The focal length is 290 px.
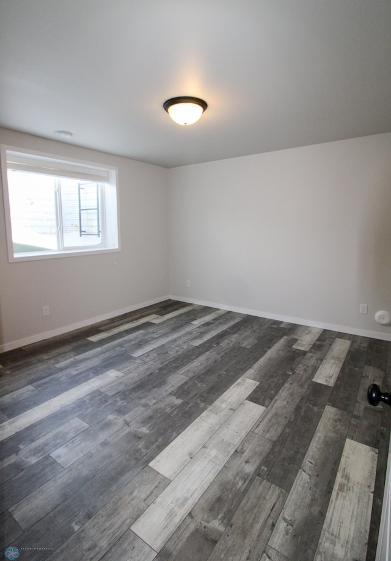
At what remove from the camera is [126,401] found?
2273 millimetres

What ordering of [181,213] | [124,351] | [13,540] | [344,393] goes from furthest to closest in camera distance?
[181,213] → [124,351] → [344,393] → [13,540]

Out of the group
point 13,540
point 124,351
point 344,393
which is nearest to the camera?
point 13,540

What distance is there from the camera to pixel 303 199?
375 centimetres

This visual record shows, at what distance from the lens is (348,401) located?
7.38 feet

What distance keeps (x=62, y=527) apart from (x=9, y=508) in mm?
323

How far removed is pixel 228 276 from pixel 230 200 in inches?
46.4

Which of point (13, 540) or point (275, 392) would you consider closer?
point (13, 540)

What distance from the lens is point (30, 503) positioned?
145 centimetres

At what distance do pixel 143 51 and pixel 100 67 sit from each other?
0.33 meters

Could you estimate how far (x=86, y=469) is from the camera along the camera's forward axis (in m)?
1.65

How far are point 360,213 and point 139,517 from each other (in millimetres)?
3573

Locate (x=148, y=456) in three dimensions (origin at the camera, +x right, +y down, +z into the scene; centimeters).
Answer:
(-29, 107, 173)

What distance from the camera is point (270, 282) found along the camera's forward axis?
4191 mm

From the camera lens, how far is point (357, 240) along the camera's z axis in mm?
3438

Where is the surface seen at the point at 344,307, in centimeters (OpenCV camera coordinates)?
(190, 34, 364)

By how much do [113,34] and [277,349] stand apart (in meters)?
2.99

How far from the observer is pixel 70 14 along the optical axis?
1.36 m

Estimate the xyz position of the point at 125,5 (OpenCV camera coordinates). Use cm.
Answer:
(-32, -126, 131)

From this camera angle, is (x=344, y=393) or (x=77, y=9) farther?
(x=344, y=393)

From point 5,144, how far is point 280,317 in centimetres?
394

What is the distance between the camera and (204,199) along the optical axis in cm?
465

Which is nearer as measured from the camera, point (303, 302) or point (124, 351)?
point (124, 351)
